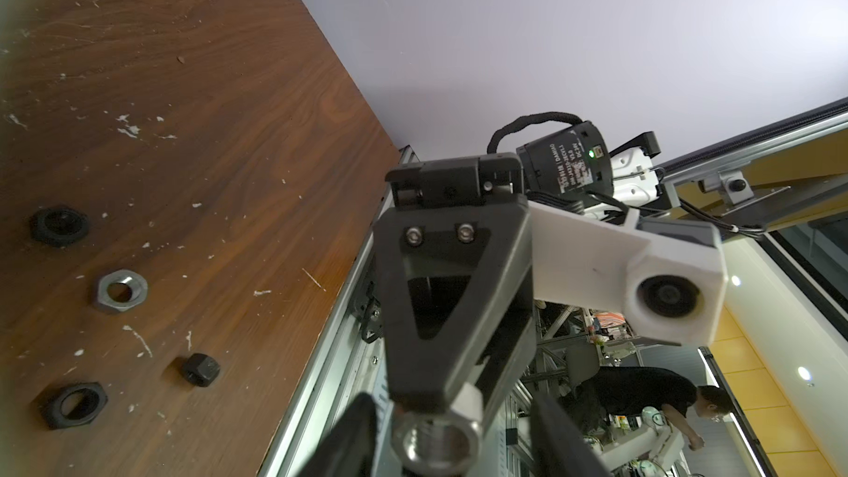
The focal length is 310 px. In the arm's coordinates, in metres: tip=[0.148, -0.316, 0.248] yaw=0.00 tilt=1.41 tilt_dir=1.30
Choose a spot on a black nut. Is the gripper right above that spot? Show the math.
Black nut: at (201, 368)
Where the gripper would land: (108, 475)
Gap right in the image ≈ 0.012 m
Gap up in the image ≈ 0.057 m
Image right, in the arm's axes = (cos(yaw), sin(yaw)) = (cos(0.00), sin(0.00)) = (1.000, 0.000)
Image up, in the arm's axes = (-sin(yaw), cos(yaw)) = (0.000, 1.000)
Move = gap right × image right + gap up × image up = 0.012 × (1.000, 0.000) + 0.057 × (0.000, 1.000) = (0.012, 0.057) m
Target = tip + move = (0.148, -0.316) + (0.012, 0.057) = (0.160, -0.259) m
Distance to move = √(0.012² + 0.057²) = 0.058 m
Lined up (within 0.02 m)? 0.058 ≥ 0.02, so no
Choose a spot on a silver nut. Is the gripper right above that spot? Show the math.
Silver nut: at (126, 277)
Where the gripper would land: (108, 475)
Gap right in the image ≈ -0.054 m (as if seen from straight overhead; perspective puts the point's pixel right of the landing spot)
Gap up in the image ≈ 0.091 m
Image right, in the arm's axes = (cos(yaw), sin(yaw)) = (cos(0.00), sin(0.00)) = (1.000, 0.000)
Image up, in the arm's axes = (-sin(yaw), cos(yaw)) = (0.000, 1.000)
Move = gap right × image right + gap up × image up = -0.054 × (1.000, 0.000) + 0.091 × (0.000, 1.000) = (-0.054, 0.091) m
Target = tip + move = (0.148, -0.316) + (-0.054, 0.091) = (0.094, -0.225) m
Distance to move = √((-0.054)² + 0.091²) = 0.106 m
Lined up (within 0.02 m)? 0.106 ≥ 0.02, so no
